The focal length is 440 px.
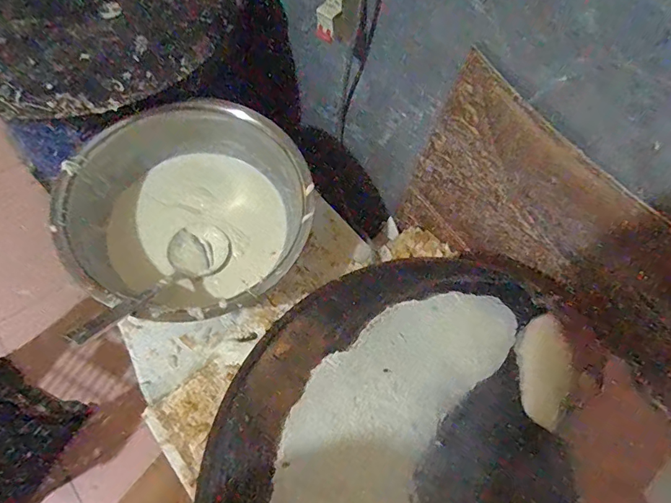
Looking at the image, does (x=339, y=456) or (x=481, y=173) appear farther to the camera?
(x=481, y=173)

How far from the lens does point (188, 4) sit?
717 millimetres

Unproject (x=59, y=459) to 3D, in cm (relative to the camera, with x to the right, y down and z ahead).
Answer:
(-73.2, 55.1, 115.8)

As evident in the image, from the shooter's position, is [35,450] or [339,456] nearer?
[339,456]

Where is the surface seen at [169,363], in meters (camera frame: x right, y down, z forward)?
(-0.289, 0.196, 0.760)

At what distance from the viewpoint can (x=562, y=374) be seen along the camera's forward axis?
0.512 meters

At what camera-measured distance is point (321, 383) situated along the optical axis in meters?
0.493

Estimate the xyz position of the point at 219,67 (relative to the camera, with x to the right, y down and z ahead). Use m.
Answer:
(-0.220, -0.348, 0.829)

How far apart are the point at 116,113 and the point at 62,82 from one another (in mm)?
88

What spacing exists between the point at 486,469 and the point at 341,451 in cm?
15.8

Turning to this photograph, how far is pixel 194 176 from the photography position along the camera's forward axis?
0.880 meters

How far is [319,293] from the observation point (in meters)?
0.547

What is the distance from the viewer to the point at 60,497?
1.129m

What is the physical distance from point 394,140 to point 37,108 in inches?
25.48

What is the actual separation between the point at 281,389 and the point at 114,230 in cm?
53.9

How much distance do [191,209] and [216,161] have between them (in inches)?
4.46

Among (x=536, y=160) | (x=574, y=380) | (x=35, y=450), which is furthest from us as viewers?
(x=35, y=450)

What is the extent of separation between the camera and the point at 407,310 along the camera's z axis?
53.8cm

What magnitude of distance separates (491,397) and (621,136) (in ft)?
1.082

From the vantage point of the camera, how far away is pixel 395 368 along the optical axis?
0.506m

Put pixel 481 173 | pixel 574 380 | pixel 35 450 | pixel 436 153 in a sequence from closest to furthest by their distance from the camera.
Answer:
pixel 574 380 → pixel 481 173 → pixel 436 153 → pixel 35 450

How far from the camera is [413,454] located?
18.49 inches

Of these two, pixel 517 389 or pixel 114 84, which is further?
pixel 114 84
